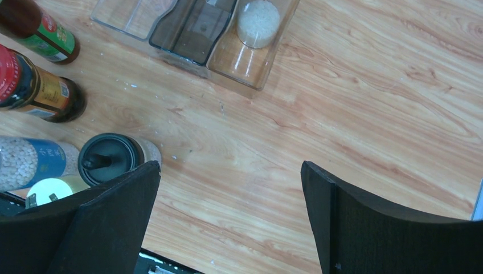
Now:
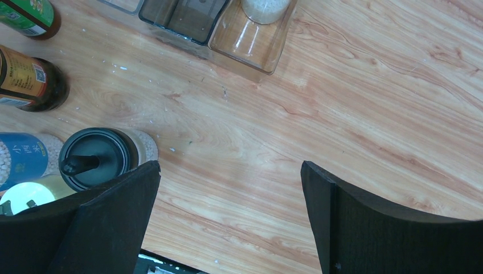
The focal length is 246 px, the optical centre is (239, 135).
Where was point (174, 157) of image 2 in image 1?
[175, 164]
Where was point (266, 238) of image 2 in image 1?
[259, 241]
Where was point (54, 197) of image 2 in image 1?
[72, 192]
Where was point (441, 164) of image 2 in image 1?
[422, 173]
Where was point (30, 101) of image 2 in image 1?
[54, 113]
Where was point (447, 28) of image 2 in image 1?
[420, 52]
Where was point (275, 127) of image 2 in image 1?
[267, 138]
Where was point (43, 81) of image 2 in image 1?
[66, 96]
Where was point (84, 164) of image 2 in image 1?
[100, 161]
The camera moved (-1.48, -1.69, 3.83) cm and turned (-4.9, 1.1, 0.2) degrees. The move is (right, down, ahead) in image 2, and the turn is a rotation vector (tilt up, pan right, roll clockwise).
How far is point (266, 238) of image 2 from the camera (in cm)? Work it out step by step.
Match in image 1: (259, 241)
Lens distortion: small
Corrected for the turn = (259, 241) rotated by (4.9, -1.1, -0.2) degrees = (254, 217)
Disparity in y = 217 - 238 = -21 px
Pixels from centre = 217 - 135 = 82 px
Depth = (focal length * move down - pixels from centre * move ahead) / disparity = (246 * (-1.69) - 82 * 3.83) / (-21) = (-415.74 - 314.06) / (-21) = -729.8 / (-21) = 34.8 cm
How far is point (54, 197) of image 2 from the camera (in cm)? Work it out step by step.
Match in image 1: (72, 192)
Lens distortion: small
Corrected for the turn = (72, 192) rotated by (4.9, -1.1, -0.2) degrees = (68, 171)
Disparity in y = 171 - 197 = -26 px
Pixels from centre = 171 - 135 = 36 px
Depth = (focal length * move down - pixels from centre * move ahead) / disparity = (246 * (-1.69) - 36 * 3.83) / (-26) = (-415.74 - 137.88) / (-26) = -553.62 / (-26) = 21.3 cm
